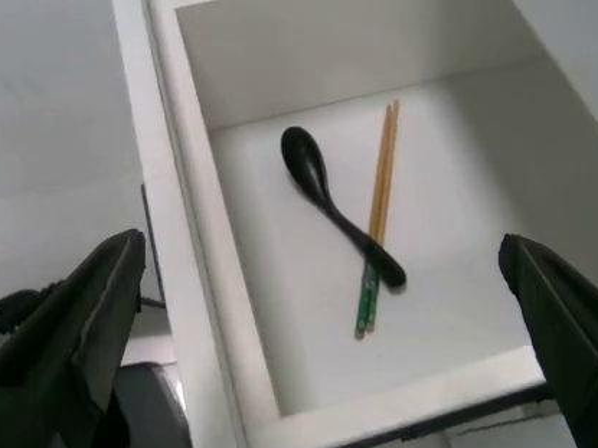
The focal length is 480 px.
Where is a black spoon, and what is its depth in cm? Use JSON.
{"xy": [300, 150], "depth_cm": 41.7}
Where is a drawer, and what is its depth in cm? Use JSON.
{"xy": [290, 353], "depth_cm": 37.1}
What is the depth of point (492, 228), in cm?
40.7
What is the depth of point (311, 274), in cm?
39.6
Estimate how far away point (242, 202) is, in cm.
42.7
